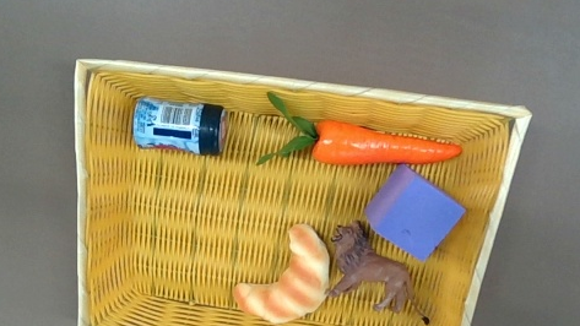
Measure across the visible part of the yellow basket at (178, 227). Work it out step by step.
True span ≈ 37.8 cm
Edges: (79, 206), (488, 253)
Apparent span = √((488 - 79)² + (253 - 206)²) = 412 px
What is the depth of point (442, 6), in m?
0.435
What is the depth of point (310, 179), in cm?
48.3
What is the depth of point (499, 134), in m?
0.418
